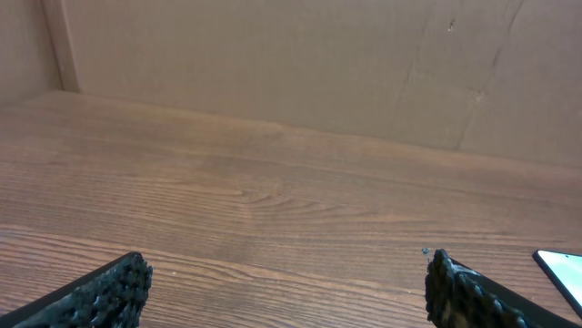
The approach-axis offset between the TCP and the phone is 190 mm.
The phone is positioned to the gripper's right.
